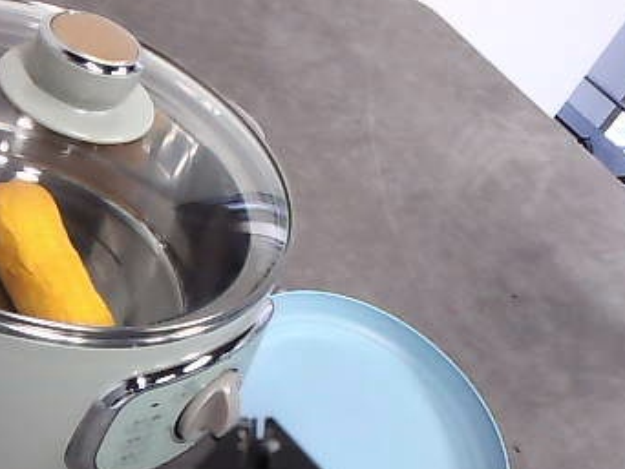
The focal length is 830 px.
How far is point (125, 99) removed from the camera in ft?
1.190

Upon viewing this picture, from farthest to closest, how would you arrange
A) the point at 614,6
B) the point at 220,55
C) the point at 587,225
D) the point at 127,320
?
the point at 614,6 → the point at 587,225 → the point at 220,55 → the point at 127,320

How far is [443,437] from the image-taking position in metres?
0.550

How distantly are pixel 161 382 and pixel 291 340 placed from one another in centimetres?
22.5

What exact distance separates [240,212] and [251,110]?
0.356 meters

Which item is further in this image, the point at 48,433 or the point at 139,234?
the point at 139,234

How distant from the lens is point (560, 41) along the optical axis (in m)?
1.621

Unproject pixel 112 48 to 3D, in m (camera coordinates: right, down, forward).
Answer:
(-0.086, -0.080, 0.355)

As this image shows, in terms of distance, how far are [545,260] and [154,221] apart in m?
0.458

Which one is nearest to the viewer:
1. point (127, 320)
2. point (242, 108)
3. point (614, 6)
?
point (127, 320)

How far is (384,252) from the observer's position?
0.698 m

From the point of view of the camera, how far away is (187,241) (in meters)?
0.470

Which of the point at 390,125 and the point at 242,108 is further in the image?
the point at 390,125

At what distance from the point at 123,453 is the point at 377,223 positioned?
41.9 centimetres

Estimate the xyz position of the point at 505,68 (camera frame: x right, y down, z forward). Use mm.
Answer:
(353, -305, 1580)

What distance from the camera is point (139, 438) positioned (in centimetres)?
34.5

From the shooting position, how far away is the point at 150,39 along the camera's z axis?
795 millimetres

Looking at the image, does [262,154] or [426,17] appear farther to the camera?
[426,17]

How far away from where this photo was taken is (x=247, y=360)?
0.383 m

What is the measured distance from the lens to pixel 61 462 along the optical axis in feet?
1.112

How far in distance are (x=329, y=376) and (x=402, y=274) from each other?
16.6 centimetres

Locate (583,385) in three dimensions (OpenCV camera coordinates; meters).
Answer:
(0.217, 0.123, 0.680)

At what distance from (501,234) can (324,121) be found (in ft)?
0.670
